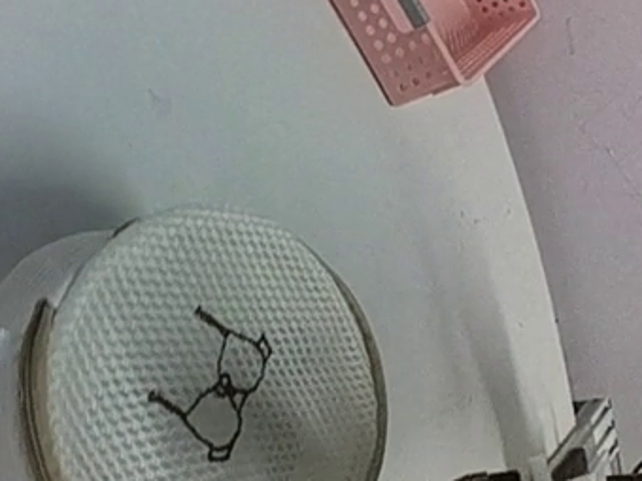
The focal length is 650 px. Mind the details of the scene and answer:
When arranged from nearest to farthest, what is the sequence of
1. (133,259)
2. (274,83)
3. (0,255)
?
(133,259) < (0,255) < (274,83)

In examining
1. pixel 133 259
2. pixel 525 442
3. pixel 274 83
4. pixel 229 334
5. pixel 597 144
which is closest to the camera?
pixel 133 259

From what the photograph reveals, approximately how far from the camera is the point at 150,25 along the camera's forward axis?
40.9cm

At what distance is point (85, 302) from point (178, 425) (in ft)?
0.178

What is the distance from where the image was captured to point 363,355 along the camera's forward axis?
28.8 cm

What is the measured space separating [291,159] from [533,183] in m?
0.414

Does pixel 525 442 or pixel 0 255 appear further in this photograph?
pixel 525 442

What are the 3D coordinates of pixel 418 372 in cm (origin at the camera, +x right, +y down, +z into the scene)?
(8.4, 11.1, 53.6)

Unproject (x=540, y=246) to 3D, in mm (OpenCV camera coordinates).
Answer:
(280, 10, 790)

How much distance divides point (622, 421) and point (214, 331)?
0.710 metres

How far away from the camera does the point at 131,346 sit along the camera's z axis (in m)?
0.211

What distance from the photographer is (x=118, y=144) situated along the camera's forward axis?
374 millimetres

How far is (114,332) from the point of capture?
8.18 inches

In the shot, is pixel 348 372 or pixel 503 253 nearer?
pixel 348 372

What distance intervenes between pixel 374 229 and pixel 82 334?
1.169 ft

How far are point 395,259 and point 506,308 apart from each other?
19.3cm

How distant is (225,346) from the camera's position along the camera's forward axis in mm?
239

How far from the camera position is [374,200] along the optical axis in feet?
1.773

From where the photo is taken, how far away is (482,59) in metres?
0.595

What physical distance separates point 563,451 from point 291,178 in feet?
1.592

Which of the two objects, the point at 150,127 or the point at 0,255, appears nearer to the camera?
the point at 0,255

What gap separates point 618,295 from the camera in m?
0.740

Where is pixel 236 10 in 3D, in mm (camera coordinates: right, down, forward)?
(-61, -177, 472)
